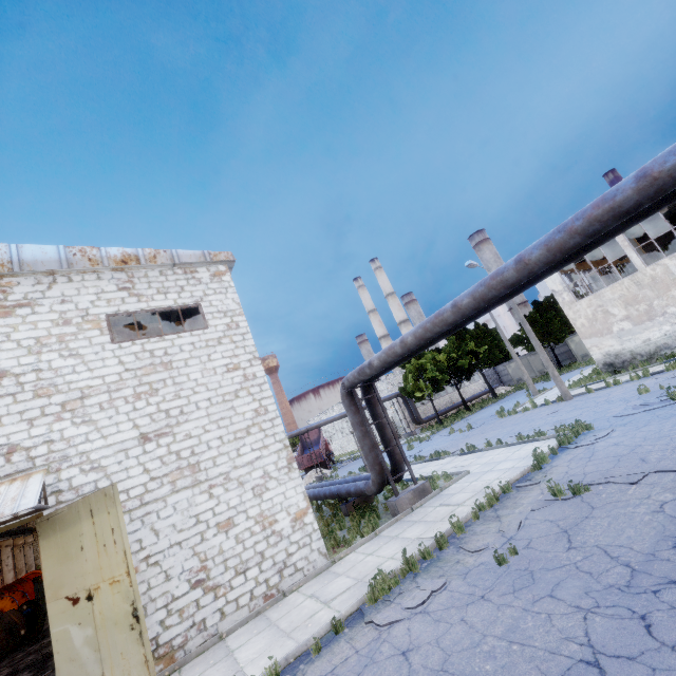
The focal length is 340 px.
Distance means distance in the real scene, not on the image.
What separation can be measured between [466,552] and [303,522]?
5130mm

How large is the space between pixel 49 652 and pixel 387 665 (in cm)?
1418

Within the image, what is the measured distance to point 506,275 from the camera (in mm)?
7266

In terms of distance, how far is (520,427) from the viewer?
18719mm

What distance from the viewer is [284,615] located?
8.13 meters

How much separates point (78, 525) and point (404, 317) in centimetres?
6165

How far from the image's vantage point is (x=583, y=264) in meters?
28.5

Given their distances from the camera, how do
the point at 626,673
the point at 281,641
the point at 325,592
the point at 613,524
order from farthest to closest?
1. the point at 325,592
2. the point at 281,641
3. the point at 613,524
4. the point at 626,673

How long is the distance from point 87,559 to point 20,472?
9.55 feet

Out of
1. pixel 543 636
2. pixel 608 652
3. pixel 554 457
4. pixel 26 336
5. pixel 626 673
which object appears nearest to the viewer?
pixel 626 673

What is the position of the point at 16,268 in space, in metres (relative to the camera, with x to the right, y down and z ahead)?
(-9.24, -1.99, 9.71)

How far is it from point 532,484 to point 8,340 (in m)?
15.0

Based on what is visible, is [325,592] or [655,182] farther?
[325,592]

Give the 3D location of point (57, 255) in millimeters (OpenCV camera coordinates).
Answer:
(-8602, -2543, 10367)

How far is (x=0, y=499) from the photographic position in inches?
285

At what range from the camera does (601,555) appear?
5559mm

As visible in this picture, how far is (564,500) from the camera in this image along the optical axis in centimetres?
799

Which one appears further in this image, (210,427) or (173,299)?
(173,299)

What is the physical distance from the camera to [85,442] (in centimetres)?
901

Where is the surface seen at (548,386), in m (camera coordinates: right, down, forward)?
(20.36, 4.64, 32.66)

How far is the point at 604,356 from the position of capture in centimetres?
2252

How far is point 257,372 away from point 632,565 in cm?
1029

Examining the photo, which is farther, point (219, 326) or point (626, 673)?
point (219, 326)
